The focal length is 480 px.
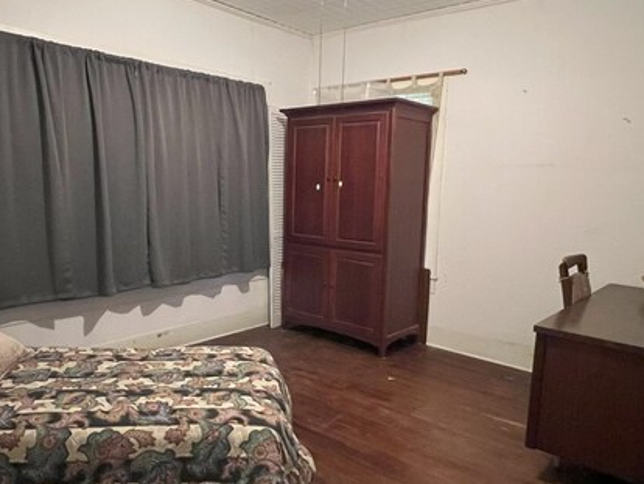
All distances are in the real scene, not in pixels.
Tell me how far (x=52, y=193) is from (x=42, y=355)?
1023 mm

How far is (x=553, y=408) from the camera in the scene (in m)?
2.25

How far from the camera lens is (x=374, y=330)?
372 cm

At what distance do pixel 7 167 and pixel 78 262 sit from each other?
0.70m

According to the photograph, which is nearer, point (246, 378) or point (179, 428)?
point (179, 428)

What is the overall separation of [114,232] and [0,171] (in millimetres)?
763

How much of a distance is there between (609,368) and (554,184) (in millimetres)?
1662

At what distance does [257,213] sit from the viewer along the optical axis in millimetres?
4067

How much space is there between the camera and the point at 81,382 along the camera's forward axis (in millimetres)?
1990

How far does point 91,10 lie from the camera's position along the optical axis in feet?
9.68

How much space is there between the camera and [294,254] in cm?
418

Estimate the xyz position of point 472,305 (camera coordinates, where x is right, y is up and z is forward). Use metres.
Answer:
(1.15, -0.49, 3.83)

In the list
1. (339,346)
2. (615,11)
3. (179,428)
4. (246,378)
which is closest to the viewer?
(179,428)

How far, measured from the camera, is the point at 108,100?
9.85ft

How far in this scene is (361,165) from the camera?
12.0 feet

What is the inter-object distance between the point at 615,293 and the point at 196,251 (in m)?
2.75

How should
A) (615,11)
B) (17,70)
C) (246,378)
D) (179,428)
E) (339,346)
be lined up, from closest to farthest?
1. (179,428)
2. (246,378)
3. (17,70)
4. (615,11)
5. (339,346)

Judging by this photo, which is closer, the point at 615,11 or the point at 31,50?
the point at 31,50

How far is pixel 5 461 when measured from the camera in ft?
5.32

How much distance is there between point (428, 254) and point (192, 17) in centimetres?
260

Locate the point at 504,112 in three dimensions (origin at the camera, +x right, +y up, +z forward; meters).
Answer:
(1.31, 0.94, 3.60)

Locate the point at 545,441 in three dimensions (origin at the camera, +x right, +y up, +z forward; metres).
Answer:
(1.01, -0.91, 2.28)
